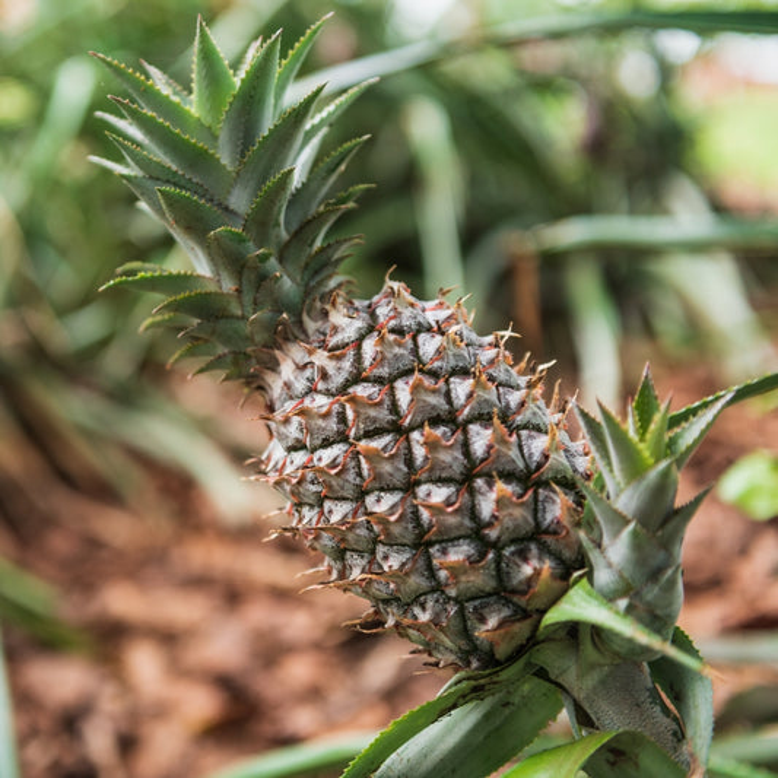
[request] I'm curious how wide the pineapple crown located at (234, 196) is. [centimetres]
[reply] ~8.1 cm
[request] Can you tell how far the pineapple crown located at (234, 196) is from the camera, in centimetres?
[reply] ~43.6 cm
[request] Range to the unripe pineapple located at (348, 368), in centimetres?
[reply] ~41.3 cm
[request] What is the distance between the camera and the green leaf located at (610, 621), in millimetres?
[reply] ~342 mm
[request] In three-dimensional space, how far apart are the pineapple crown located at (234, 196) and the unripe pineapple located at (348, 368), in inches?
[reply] ~3.2 in
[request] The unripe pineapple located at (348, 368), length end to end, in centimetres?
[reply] ~24.3 cm
